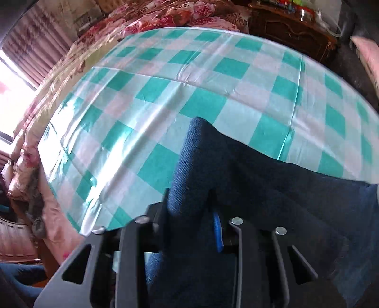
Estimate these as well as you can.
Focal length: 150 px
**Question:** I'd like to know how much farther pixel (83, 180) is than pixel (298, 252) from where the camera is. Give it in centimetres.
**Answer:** 17.7 centimetres behind.

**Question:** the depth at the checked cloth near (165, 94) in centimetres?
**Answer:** 23.6 centimetres or so.

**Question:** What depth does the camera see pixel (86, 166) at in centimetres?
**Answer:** 22.8 centimetres, roughly.

